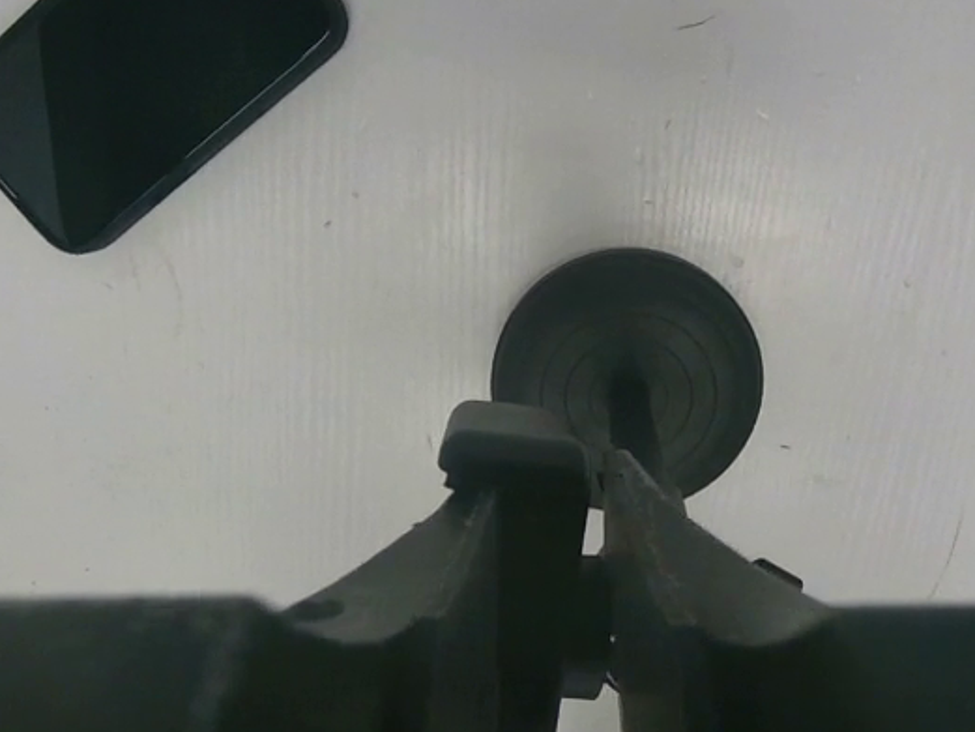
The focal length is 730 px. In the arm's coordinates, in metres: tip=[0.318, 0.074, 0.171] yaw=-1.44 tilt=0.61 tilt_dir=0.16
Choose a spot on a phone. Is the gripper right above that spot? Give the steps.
Phone: at (188, 23)
Spot straight below the gripper: (554, 464)
Error right in the image ≈ -0.139 m
Error up in the image ≈ 0.111 m
Image right, in the arm's axes = (cos(yaw), sin(yaw)) = (cos(-1.44), sin(-1.44)) = (0.130, -0.991)
Image up, in the arm's axes = (-sin(yaw), cos(yaw)) = (0.991, 0.130)
Move = error right * image right + error up * image up = -0.139 * (0.130, -0.991) + 0.111 * (0.991, 0.130) = (0.092, 0.152) m
Goal = tip + move = (0.318, 0.074) + (0.092, 0.152) = (0.410, 0.226) m
Distance to move = sqrt(0.092^2 + 0.152^2) = 0.178 m
Lined up (within 0.02 m)? 0.178 >= 0.02, so no
